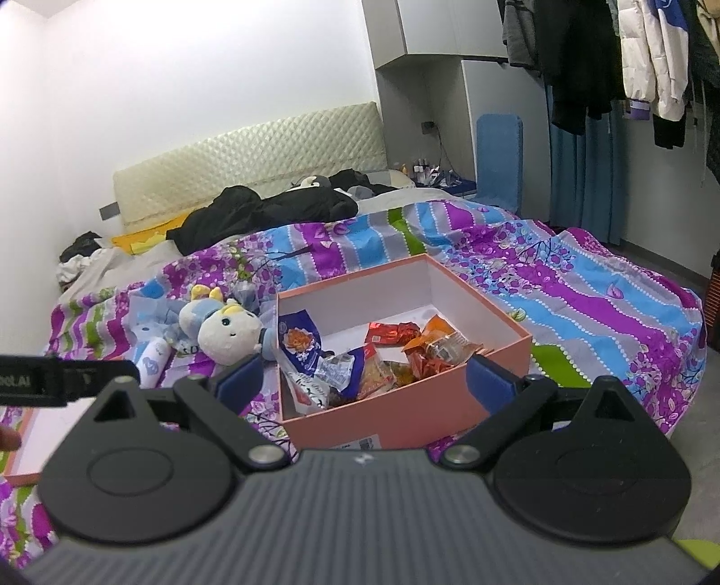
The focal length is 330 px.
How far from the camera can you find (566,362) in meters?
0.452

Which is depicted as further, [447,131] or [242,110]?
[447,131]

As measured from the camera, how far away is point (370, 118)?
205.4cm

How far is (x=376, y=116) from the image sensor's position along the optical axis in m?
2.062

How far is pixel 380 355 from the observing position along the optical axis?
559 mm

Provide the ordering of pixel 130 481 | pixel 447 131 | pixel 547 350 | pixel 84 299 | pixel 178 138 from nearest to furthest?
1. pixel 130 481
2. pixel 547 350
3. pixel 84 299
4. pixel 178 138
5. pixel 447 131

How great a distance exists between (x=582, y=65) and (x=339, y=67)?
5.109ft

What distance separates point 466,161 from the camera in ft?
6.619

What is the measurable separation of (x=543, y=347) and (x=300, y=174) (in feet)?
6.145

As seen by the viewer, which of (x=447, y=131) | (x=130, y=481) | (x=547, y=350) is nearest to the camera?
(x=130, y=481)

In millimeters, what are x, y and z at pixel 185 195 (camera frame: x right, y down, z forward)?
(-1146, -535, 1863)

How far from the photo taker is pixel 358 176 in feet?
5.858

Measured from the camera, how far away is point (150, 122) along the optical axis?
1687 millimetres

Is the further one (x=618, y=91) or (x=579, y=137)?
(x=579, y=137)

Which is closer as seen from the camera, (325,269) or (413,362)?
(413,362)

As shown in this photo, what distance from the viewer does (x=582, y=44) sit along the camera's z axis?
0.886 metres

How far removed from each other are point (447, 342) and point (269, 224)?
74.3 cm

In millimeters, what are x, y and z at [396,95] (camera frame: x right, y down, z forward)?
(215, -1262, 2051)

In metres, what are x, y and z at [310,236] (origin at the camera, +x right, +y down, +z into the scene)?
(-0.152, -0.120, 0.920)

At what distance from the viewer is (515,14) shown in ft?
3.507

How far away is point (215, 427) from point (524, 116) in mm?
2438

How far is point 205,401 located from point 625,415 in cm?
10.9

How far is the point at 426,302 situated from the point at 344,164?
162.1 cm
